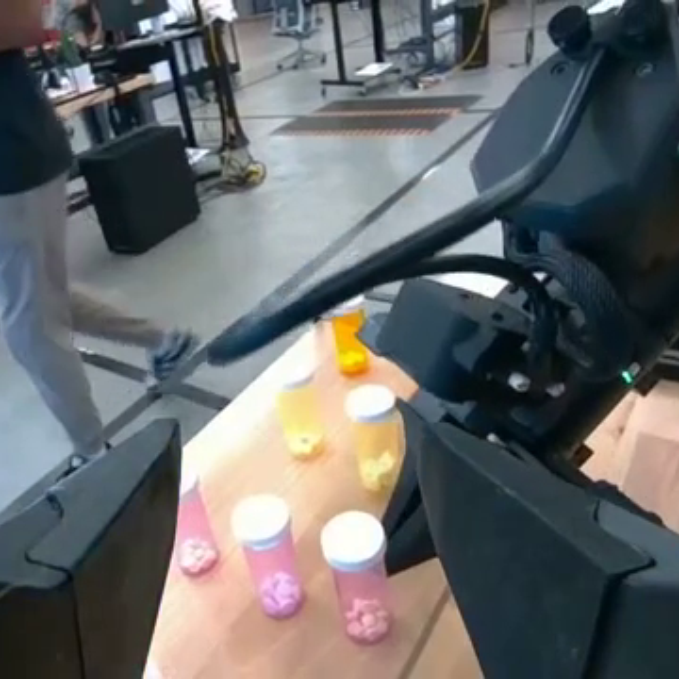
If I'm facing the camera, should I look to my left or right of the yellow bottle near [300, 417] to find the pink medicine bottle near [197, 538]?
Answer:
right
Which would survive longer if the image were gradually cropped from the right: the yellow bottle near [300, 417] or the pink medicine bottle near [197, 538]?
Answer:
the pink medicine bottle
